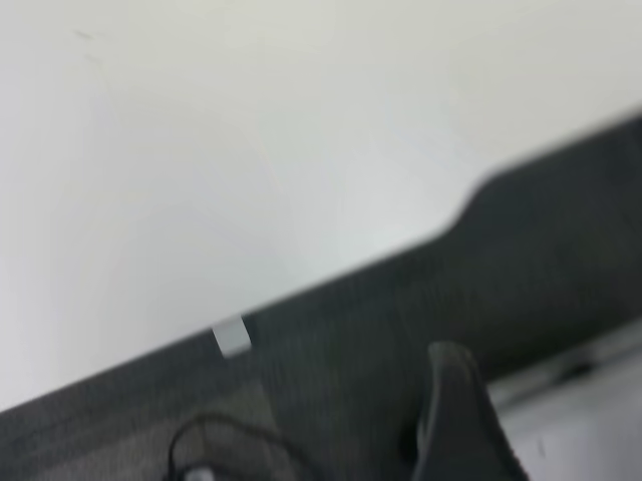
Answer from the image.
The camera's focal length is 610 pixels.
Tell me: point (570, 425) or point (226, 375), which is nearer the camera? point (570, 425)
How far into the scene is point (358, 291), counting from the camera, in metres? 1.42 m
For the log: distance between point (250, 455) and point (201, 413), in metres? 0.14 m
Please report the distance between the lens and point (612, 179). (in metres) 1.46 m
Point (312, 173) or point (201, 413): which one is nearer the camera? point (312, 173)
Need depth of point (250, 455) from the camera. (in metres) 1.38 m
In the actual world, point (226, 375) is how far from point (612, 179), in metres? 1.01 m
